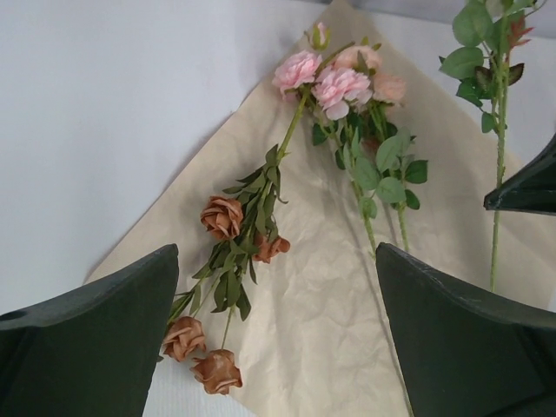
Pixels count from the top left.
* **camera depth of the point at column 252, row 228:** 35.7 centimeters
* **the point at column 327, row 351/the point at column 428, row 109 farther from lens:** The point at column 428, row 109
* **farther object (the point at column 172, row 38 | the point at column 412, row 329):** The point at column 172, row 38
